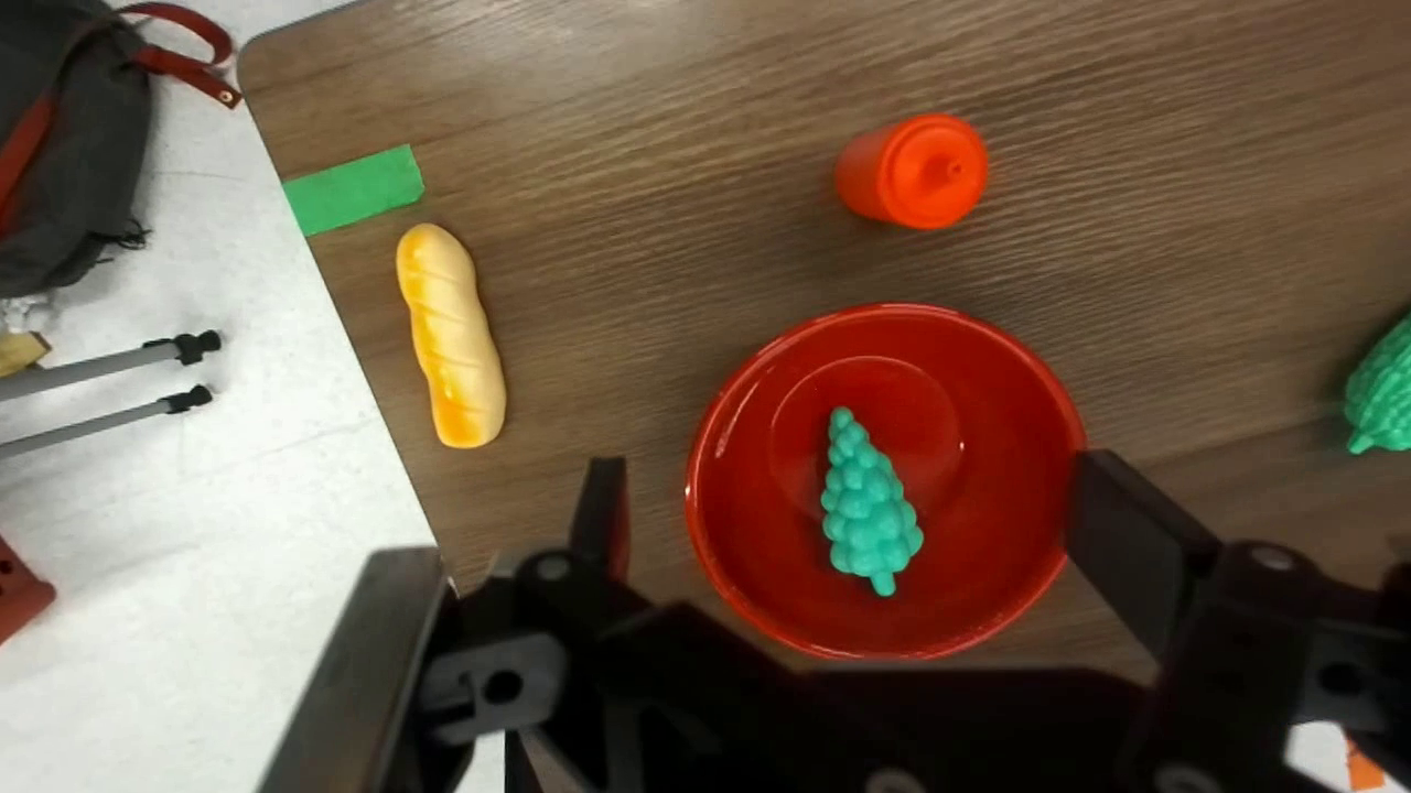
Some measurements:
The real-world length of the green grapes @ (x=870, y=507) comes to approximately 9.4 cm.
The breadth of the green grapes @ (x=870, y=507) is about 3.7 cm.
Measured from the camera, the shallow red bowl @ (x=997, y=441) is 36.5 cm away.
By my estimate, the bread roll @ (x=452, y=335) is 34.9 cm from the camera.
